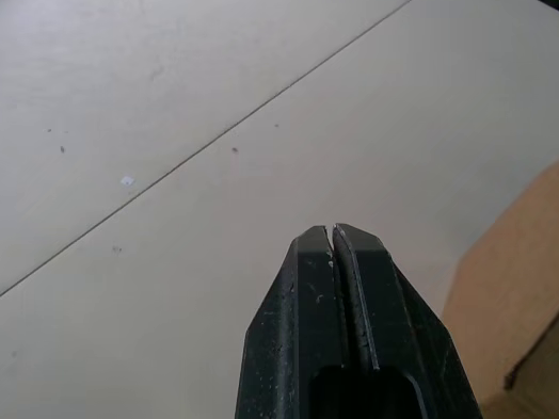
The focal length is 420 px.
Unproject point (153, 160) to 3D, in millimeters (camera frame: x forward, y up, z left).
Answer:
(207, 24, 61)

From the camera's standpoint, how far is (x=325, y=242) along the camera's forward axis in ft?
0.265

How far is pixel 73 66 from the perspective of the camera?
23.2 cm

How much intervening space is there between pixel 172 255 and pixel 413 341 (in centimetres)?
13.4

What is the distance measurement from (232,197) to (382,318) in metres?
0.148

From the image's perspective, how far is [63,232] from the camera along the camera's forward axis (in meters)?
0.173

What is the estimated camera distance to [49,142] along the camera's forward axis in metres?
0.198

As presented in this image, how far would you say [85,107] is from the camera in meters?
0.217

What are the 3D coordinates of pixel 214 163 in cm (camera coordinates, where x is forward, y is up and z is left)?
(21.5, 2.3, 3.2)

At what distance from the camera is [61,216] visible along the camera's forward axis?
17.7 cm

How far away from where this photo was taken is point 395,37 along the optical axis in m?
0.344

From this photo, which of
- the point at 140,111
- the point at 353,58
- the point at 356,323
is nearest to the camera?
the point at 356,323

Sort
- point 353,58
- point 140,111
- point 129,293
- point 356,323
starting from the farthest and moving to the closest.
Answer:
point 353,58
point 140,111
point 129,293
point 356,323

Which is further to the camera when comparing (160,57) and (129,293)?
(160,57)

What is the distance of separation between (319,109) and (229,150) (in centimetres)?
7.1

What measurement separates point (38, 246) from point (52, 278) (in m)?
0.016

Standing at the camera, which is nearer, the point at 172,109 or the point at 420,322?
the point at 420,322

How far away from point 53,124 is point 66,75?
3.8 cm

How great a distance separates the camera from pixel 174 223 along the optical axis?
0.619 feet

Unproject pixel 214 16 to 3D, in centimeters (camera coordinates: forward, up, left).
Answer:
(29.5, 13.5, 4.5)

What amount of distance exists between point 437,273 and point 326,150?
3.54 inches

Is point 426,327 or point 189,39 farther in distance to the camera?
point 189,39

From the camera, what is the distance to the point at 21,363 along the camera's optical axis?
14.0 centimetres
